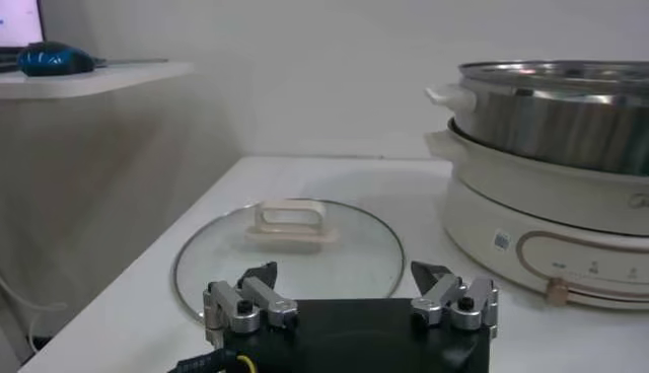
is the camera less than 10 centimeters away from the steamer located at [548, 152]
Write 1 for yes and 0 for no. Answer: 0
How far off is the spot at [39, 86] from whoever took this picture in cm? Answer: About 35.0 centimeters.
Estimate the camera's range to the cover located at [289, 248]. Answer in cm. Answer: I'd say 43.1 centimeters.
